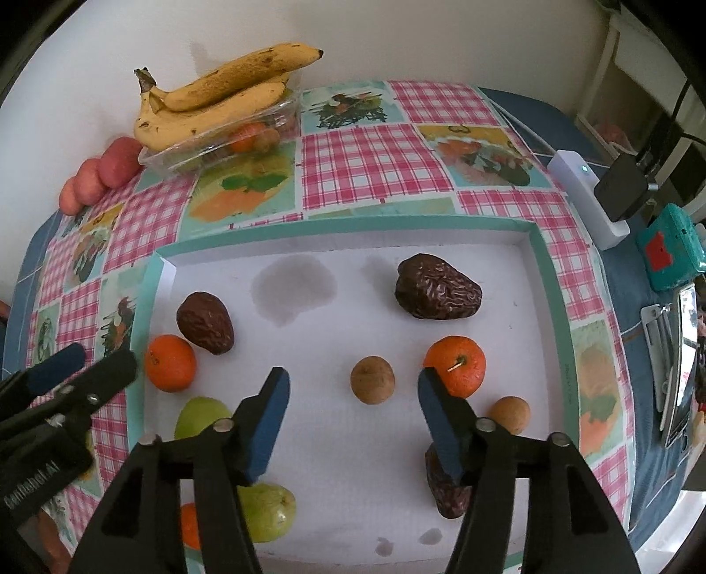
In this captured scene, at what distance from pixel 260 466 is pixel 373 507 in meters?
0.104

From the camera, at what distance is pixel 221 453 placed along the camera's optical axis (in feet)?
0.199

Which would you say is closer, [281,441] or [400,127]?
[281,441]

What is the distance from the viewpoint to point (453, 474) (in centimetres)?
6.6

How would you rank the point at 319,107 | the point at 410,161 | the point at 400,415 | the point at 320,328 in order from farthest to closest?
the point at 319,107, the point at 410,161, the point at 320,328, the point at 400,415

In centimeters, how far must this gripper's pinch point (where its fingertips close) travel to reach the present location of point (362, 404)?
3.2

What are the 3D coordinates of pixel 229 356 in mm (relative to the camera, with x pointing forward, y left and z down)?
(166, 82, 36)

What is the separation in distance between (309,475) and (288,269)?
136 mm

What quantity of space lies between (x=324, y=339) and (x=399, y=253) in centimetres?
7.7

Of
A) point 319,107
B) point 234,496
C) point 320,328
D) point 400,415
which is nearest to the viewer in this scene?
point 234,496

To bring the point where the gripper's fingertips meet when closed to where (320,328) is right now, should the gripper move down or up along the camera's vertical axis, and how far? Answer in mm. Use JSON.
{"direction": "up", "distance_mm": 21}

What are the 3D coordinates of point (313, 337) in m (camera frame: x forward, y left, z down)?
(0.167, 0.024, 0.022)

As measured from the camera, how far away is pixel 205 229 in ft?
0.664

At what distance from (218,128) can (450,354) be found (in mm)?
258

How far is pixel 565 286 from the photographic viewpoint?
0.169 m

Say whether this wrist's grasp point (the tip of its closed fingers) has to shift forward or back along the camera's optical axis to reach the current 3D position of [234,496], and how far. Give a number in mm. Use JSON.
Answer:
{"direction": "back", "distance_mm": 81}

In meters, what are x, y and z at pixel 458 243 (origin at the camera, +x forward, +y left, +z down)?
(0.179, -0.076, -0.043)

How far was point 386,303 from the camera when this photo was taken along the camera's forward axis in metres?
0.171

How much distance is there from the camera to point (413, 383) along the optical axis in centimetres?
15.3

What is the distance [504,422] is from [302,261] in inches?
6.51

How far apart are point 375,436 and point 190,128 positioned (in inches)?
11.72

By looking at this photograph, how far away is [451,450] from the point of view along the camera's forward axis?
0.236 ft

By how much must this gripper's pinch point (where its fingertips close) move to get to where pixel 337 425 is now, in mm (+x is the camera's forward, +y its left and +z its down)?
(19, 9, 36)

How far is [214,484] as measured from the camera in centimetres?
5.0

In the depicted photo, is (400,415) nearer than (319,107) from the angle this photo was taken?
Yes

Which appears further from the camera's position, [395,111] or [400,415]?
[395,111]

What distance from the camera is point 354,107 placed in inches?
10.38
